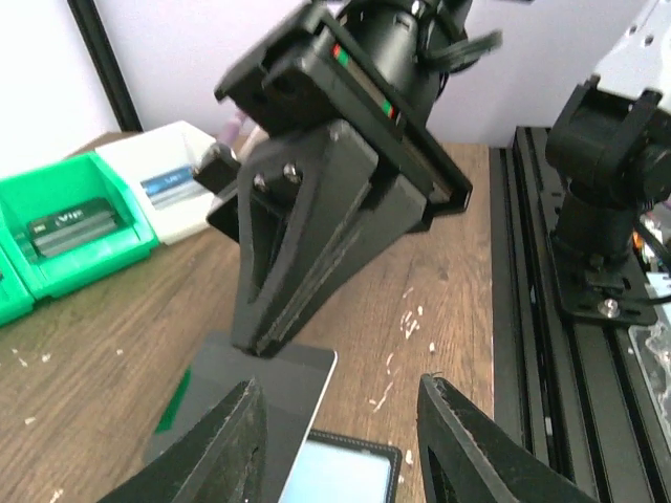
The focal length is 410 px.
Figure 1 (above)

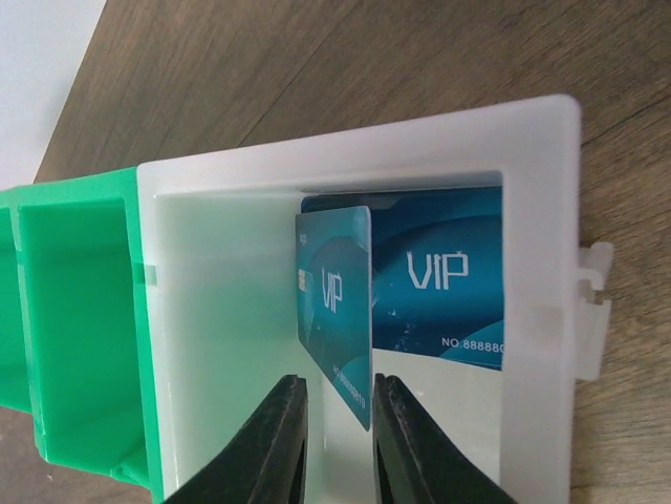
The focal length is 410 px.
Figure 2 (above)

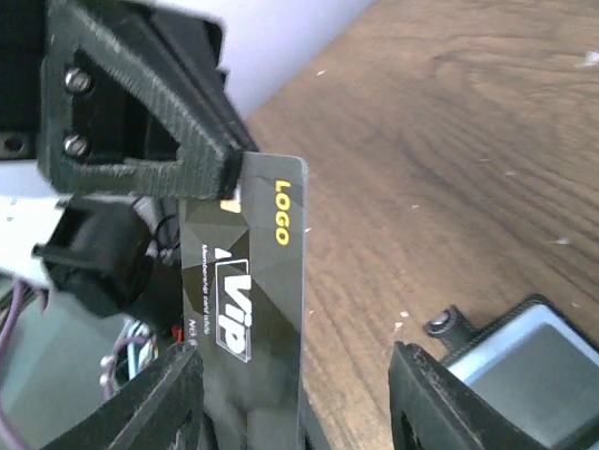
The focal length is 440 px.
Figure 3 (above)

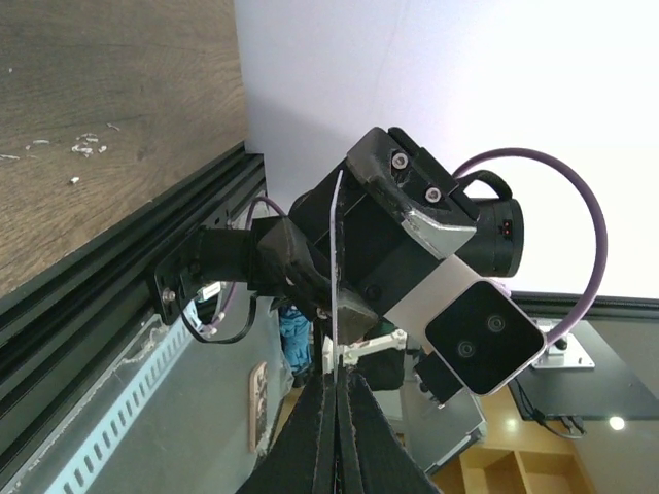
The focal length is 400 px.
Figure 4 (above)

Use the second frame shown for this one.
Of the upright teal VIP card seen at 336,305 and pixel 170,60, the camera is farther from pixel 170,60.
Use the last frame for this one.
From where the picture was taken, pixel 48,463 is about 273 mm away.
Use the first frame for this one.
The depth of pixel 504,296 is 369 mm.
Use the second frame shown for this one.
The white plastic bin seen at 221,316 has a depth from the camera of 147 mm.
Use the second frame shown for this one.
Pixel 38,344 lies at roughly 203 mm from the camera.
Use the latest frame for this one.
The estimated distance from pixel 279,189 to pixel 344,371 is 699 mm.
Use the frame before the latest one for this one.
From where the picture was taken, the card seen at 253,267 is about 113 mm away.
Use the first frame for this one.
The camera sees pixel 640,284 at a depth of 347 mm.
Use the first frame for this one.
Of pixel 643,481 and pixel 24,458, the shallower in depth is pixel 643,481.
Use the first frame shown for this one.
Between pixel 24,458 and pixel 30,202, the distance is 324 mm.
